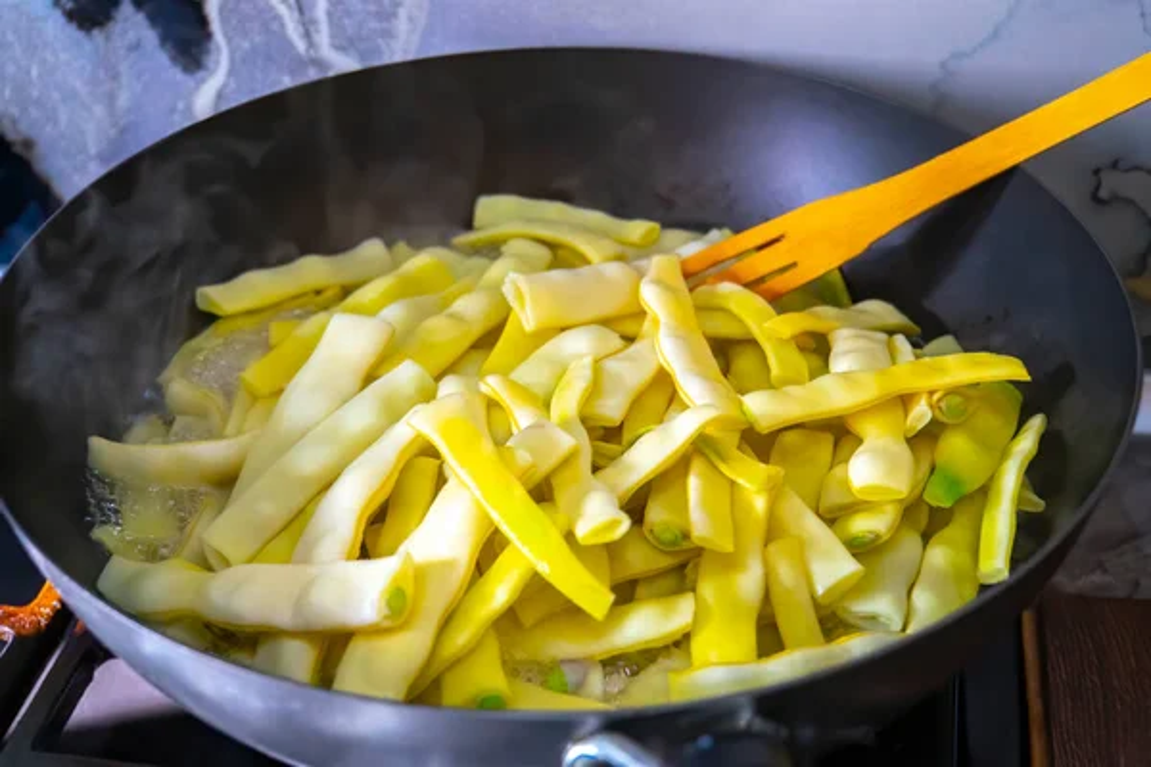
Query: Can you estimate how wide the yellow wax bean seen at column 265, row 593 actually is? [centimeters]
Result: Approximately 1.4 cm.
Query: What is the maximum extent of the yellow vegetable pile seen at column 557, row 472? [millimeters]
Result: It comes to about 237 mm.
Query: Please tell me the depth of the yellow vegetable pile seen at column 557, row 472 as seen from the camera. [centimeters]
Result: Approximately 39.8 cm.
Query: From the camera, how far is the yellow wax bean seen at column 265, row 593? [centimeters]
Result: It's about 37.7 cm away.
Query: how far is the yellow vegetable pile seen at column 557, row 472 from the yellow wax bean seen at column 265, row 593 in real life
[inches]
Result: My estimate is 3.0 in.
